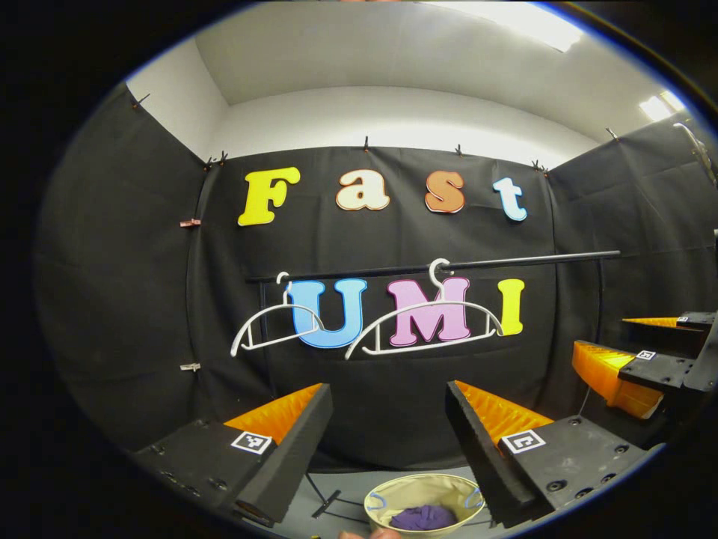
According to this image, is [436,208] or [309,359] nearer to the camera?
[309,359]

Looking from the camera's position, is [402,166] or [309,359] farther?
[402,166]

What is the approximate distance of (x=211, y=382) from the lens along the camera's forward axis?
0.829 metres

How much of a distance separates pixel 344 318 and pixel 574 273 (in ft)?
3.665

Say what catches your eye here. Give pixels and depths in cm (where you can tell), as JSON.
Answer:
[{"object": "hamper", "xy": [389, 495]}, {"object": "rail", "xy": [508, 261], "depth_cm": 39.0}]

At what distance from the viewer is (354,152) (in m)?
1.066

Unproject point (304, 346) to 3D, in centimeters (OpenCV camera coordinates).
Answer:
(-21.9, 33.3, 86.6)

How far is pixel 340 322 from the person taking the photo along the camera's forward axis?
90.2 cm

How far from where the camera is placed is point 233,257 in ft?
3.134

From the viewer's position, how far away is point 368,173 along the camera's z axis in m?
1.037

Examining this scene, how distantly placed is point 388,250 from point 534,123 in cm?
174.3

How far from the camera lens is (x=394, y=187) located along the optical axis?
1.024m

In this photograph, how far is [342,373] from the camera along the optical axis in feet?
2.765

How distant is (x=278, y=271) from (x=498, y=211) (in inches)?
41.39

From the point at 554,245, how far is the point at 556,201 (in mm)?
290

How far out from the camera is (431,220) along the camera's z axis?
0.989 m

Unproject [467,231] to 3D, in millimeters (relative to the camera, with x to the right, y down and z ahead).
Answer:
(478, -193, 968)
